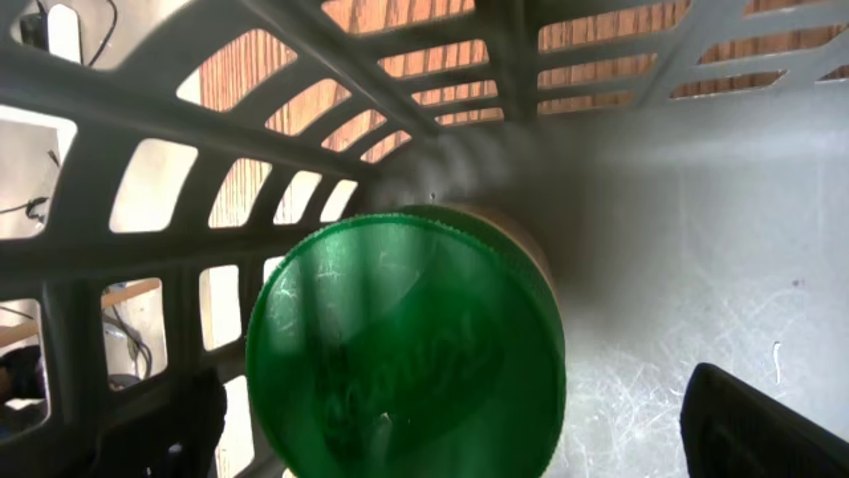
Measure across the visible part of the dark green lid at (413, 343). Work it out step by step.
Real span ≈ 6.4 cm
Edge pixels: (248, 343), (561, 343)
Apparent span = 561 − 248 = 313 px
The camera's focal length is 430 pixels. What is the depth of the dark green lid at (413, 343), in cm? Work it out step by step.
Depth = focal length × real span ÷ apparent span = 430 × 6.4 ÷ 313 = 8.8 cm
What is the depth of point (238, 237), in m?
0.112
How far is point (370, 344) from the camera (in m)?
0.087
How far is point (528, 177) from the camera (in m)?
0.155
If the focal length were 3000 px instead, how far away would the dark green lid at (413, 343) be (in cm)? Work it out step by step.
Depth = focal length × real span ÷ apparent span = 3000 × 6.4 ÷ 313 = 61.3 cm
